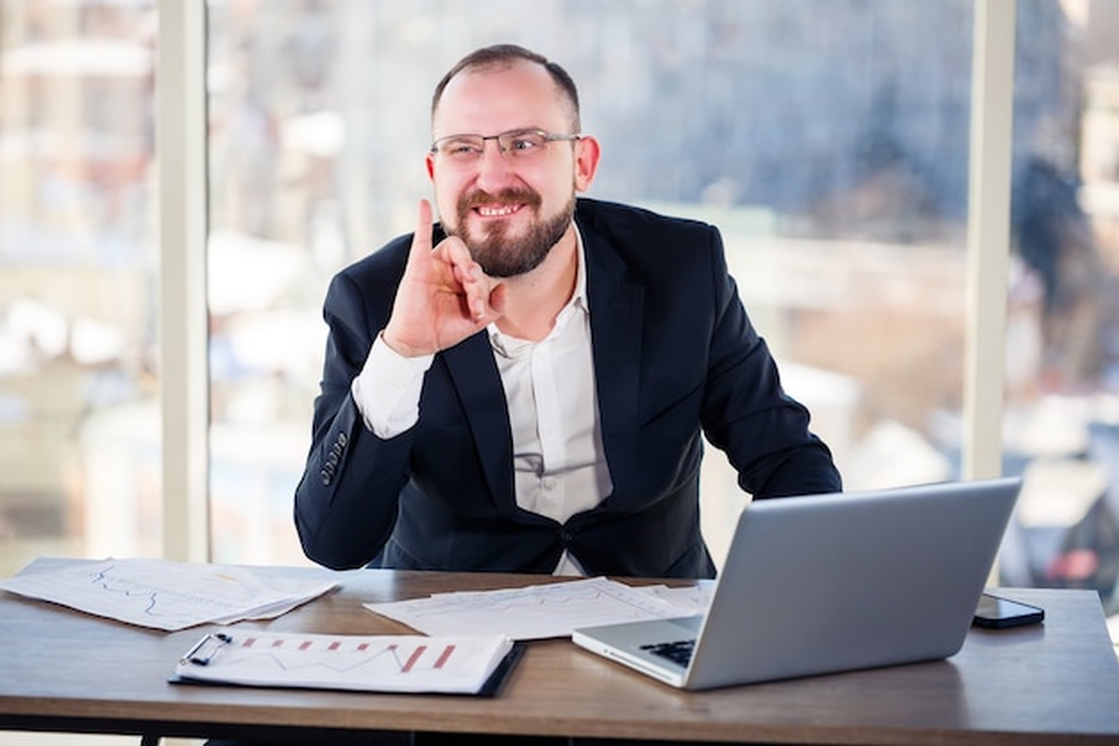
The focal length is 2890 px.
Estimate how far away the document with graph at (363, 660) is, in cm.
264.8
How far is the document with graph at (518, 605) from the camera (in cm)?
281.8
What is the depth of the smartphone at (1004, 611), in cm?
281.9
